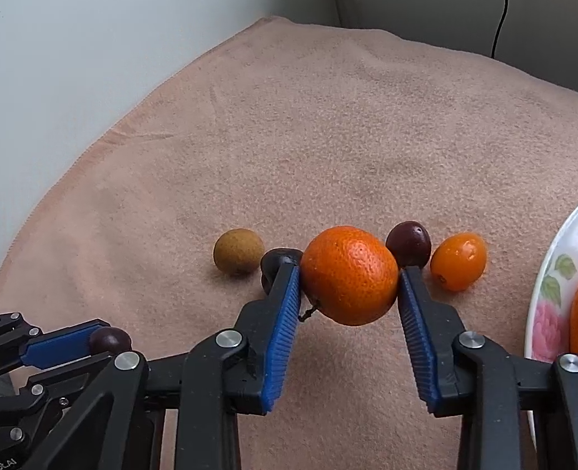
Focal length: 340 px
Checking pixel (426, 16) against the orange mandarin at pixel (349, 275), the one with less depth is the orange mandarin at pixel (349, 275).
In terms of distance to the camera, between the kumquat at pixel (459, 261) and pixel (140, 36) the larger belongs to pixel (140, 36).
The z-distance from the camera to the tan round fruit at pixel (238, 251) is 17.5 centimetres.
Measured from the camera, pixel (350, 114) is 22.6 centimetres away.
From the camera, pixel (420, 11) is more distant than pixel (310, 267) by 22.8 centimetres.
